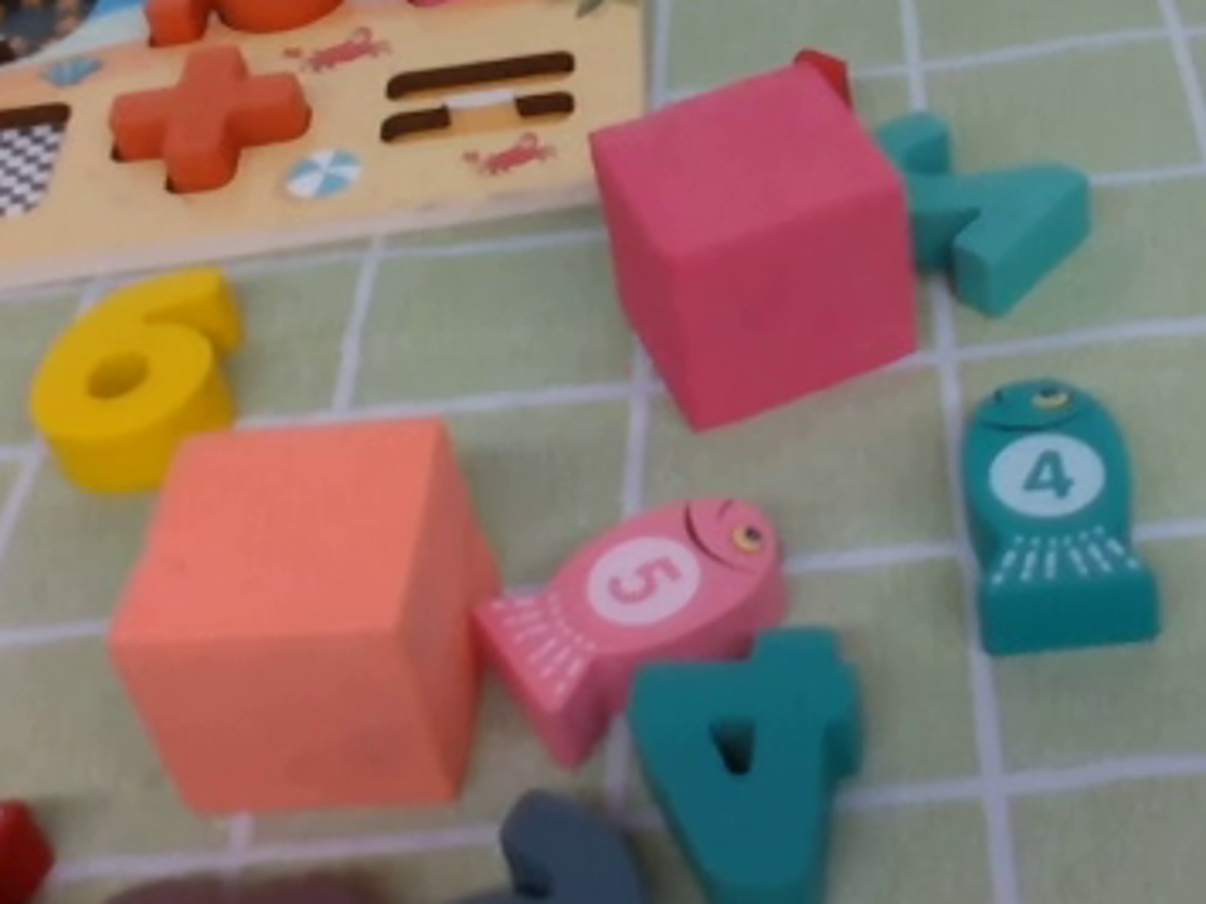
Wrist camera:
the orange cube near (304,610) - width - 4.7 cm
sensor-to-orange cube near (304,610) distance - 25.0 cm
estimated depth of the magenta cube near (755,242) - 29.4 cm
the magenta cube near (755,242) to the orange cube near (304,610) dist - 8.3 cm
